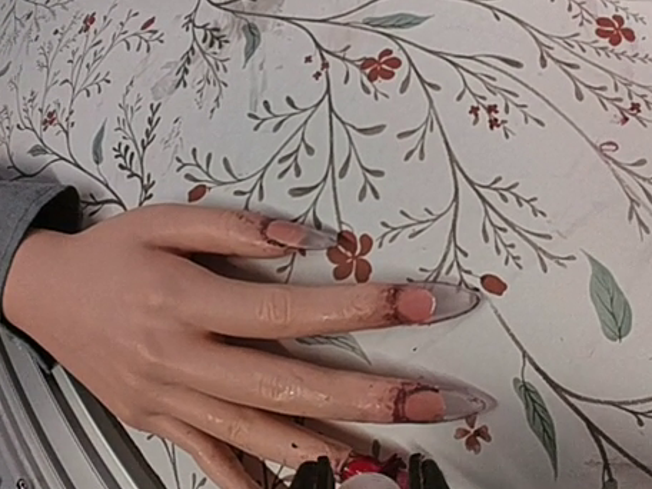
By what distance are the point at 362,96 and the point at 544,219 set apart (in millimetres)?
81

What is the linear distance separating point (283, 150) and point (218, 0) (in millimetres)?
111

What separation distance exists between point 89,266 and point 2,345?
5.63 inches

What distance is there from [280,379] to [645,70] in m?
0.154

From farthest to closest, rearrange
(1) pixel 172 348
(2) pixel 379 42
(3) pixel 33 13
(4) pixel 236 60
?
(3) pixel 33 13
(4) pixel 236 60
(2) pixel 379 42
(1) pixel 172 348

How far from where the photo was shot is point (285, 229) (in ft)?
0.533

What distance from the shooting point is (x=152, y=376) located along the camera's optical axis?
0.155 metres

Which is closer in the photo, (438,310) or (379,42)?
(438,310)

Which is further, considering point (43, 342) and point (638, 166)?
point (43, 342)

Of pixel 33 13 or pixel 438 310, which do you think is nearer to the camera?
pixel 438 310

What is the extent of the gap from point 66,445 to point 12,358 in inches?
2.95

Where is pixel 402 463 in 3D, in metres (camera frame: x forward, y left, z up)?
(0.138, -0.023, -0.067)

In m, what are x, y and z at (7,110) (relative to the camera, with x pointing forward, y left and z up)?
(0.328, 0.259, 0.105)

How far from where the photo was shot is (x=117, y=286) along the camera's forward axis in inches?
6.50

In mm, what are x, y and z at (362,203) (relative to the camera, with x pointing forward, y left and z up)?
(165, -12, 14)

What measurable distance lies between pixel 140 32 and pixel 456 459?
273mm

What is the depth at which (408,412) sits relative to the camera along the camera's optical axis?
129 mm

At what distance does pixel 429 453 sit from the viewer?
0.136m

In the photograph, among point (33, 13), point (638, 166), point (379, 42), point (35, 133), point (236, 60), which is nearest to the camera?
point (638, 166)

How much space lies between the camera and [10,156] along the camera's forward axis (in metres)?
0.302

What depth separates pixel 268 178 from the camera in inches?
7.34

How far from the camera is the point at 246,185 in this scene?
191 mm

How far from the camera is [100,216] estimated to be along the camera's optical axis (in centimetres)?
23.0
